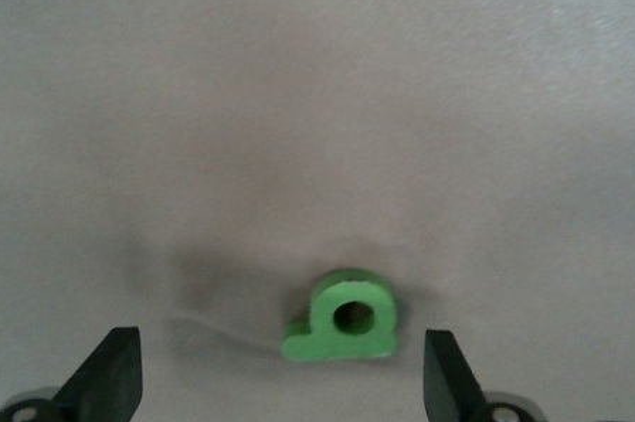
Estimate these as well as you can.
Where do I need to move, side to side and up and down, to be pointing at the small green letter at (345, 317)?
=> right by 1.9 cm and up by 1.7 cm
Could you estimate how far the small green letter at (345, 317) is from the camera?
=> 15.9 cm
